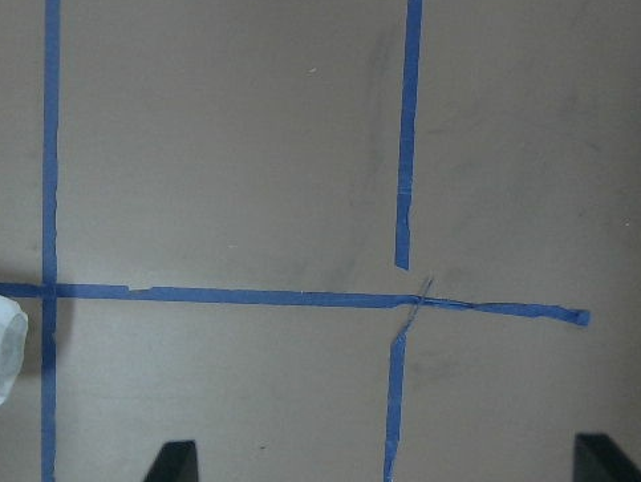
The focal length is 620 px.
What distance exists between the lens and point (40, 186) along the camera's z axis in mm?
423

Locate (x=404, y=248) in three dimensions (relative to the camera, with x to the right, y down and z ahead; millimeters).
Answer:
(58, 6, 429)

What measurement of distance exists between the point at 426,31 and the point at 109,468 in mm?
378

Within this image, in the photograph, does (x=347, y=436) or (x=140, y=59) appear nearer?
(x=140, y=59)

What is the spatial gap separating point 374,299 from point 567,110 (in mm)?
186

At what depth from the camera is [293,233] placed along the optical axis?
42.7cm

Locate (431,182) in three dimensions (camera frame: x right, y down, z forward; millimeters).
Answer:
(77, -40, 424)

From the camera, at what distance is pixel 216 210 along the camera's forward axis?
1.395 ft

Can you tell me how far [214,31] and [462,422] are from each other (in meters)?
0.32

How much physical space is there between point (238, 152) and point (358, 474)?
24.6 centimetres

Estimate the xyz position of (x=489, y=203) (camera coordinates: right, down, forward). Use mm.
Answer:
(117, -26, 425)

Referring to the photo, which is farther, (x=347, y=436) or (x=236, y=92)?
(x=347, y=436)

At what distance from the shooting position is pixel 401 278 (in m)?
0.43

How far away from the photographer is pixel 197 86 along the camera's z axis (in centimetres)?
41.6

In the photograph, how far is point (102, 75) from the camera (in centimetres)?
41.5

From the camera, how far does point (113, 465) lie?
446 mm

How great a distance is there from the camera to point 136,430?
0.44 m

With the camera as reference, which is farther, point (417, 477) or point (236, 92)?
point (417, 477)

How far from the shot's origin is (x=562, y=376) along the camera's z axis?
1.443 feet

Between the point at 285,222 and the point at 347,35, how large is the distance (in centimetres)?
13.3

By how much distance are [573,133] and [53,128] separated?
0.35 m
